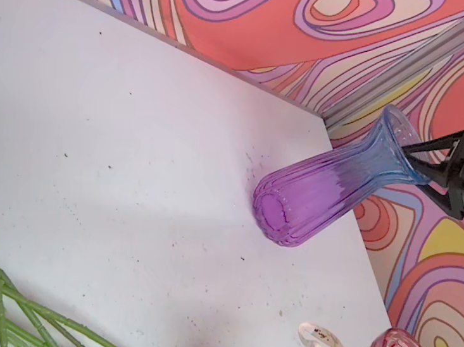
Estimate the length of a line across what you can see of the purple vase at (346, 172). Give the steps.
True span ~ 23.0 cm
Edge pixels: (255, 217), (418, 138)
Span in the image = sqrt((418 - 255)**2 + (217 - 138)**2) = 181 px
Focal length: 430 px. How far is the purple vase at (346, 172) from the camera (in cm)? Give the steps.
Distance from the camera = focal length * true span / span in the image = 430 * 23.0 / 181 = 54.6 cm
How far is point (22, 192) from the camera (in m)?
0.38
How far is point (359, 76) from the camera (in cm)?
88.7
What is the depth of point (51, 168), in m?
0.41
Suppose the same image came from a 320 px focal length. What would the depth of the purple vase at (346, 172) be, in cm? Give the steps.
Distance from the camera = focal length * true span / span in the image = 320 * 23.0 / 181 = 40.7 cm
